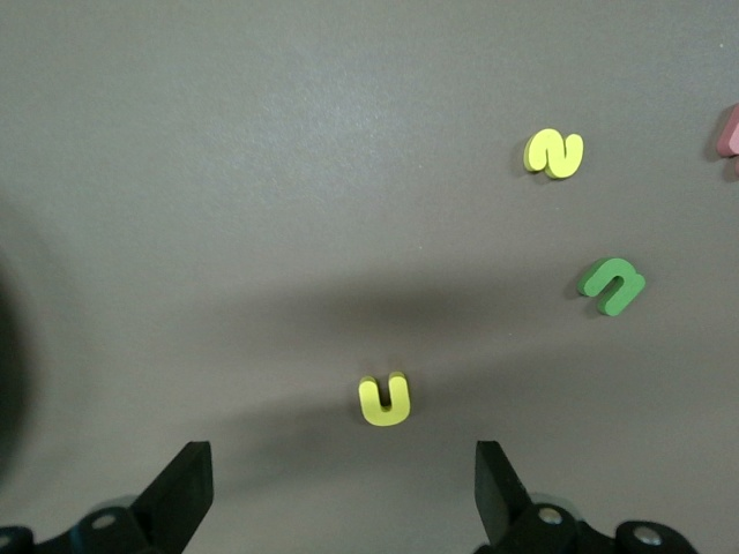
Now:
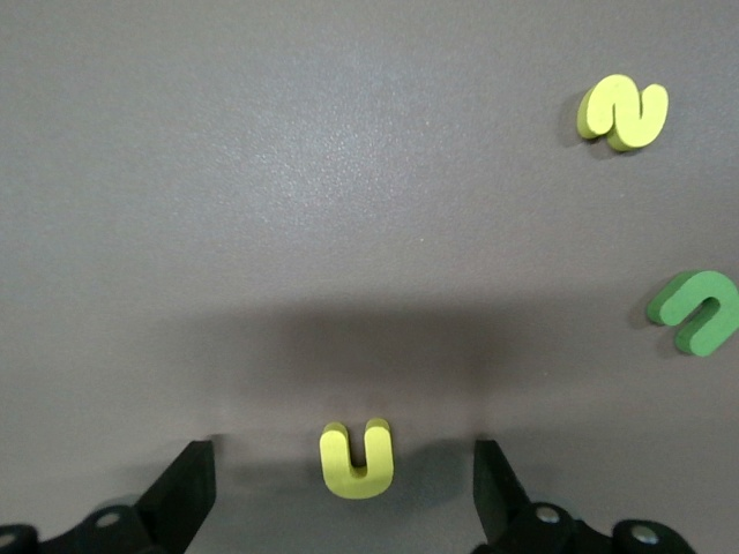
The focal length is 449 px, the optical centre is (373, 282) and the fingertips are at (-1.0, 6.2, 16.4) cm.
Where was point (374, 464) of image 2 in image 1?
[396, 402]
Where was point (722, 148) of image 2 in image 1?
[622, 175]
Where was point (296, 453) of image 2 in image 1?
[341, 398]
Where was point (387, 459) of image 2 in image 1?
[405, 398]
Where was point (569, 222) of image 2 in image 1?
[521, 228]
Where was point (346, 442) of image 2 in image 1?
[376, 388]
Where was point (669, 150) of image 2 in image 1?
[585, 178]
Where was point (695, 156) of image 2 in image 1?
[604, 181]
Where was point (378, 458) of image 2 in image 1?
[398, 398]
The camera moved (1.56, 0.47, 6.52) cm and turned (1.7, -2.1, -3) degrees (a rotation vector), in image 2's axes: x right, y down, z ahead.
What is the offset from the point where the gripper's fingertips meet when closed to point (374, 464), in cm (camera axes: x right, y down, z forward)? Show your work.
Same point in image 1: (396, 402)
Lens distortion: small
With the camera's turn undone = (396, 402) rotated by (-1.7, 2.1, 3) degrees = (406, 418)
Disparity in y = 418 - 464 = -46 px
Pixels from centre = 418 - 282 = 136 px
Depth = (focal length · move down - pixels from centre · move ahead) / disparity = (449 · 0.47 - 136 · 6.52) / (-46) = (211.03 - 886.72) / (-46) = -675.69 / (-46) = 14.7 cm
Right of the camera = (x - centre x) · depth / focal length = (374 - 373) · 14.7 / 449 = 0.0 cm
Down from the camera = (y - centre y) · depth / focal length = (464 - 282) · 14.7 / 449 = 6.0 cm
From the fingertips = (right, down, depth) - fingertips = (0.0, 6.0, 14.7) - (-1.0, 6.2, 16.4) = (1.0, -0.2, -1.7) cm
Would the fingertips close on that exact spot? yes
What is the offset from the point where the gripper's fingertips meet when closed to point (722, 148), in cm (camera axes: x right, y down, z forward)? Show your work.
Same point in image 1: (622, 175)
Lens distortion: small
With the camera's turn undone = (622, 175) rotated by (-1.7, 2.1, 3) degrees = (647, 201)
Disparity in x = 647 - 722 = -75 px
Pixels from centre = 647 - 373 = 274 px
Depth = (focal length · move right - pixels from centre · move ahead) / disparity = (449 · 1.56 - 274 · 6.52) / (-75) = (700.44 - 1786.48) / (-75) = -1086.04 / (-75) = 14.5 cm
Right of the camera = (x - centre x) · depth / focal length = (722 - 373) · 14.5 / 449 = 11.3 cm
Down from the camera = (y - centre y) · depth / focal length = (148 - 282) · 14.5 / 449 = -4.3 cm
From the fingertips = (right, down, depth) - fingertips = (11.3, -4.3, 14.5) - (-1.0, 6.2, 16.4) = (12.3, -10.5, -1.9) cm
Would the fingertips close on that exact spot? no
